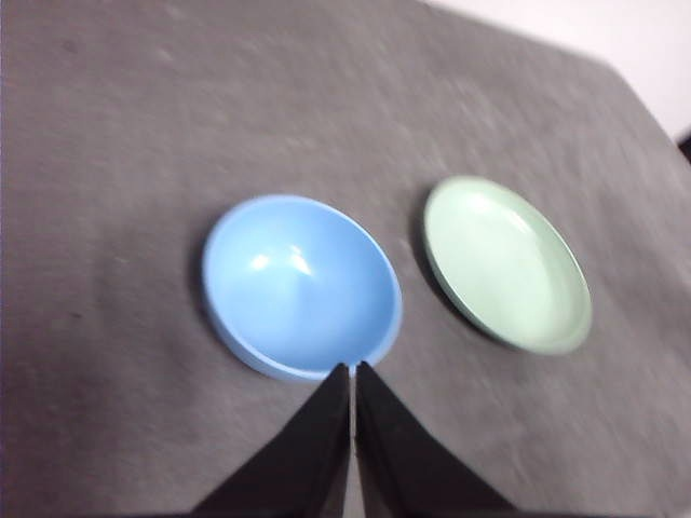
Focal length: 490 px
the point at (140,69) depth estimate (centimetres) ... 42.3
nearest pick (the point at (477,165), the point at (442,188)) ... point at (442,188)
depth reading for the point at (172,96) (centimetres) ... 42.3
sensor-to-point at (472,187) distance (centimetres) ... 52.4
the point at (87,409) observed depth (centimetres) ... 27.1
the point at (477,165) to the point at (140,69) straight line (centimetres) ... 37.8
the point at (637,29) camera distance (centimetres) ... 99.0
Distance (the point at (87,409), the point at (172,96)) (centimetres) ... 27.0
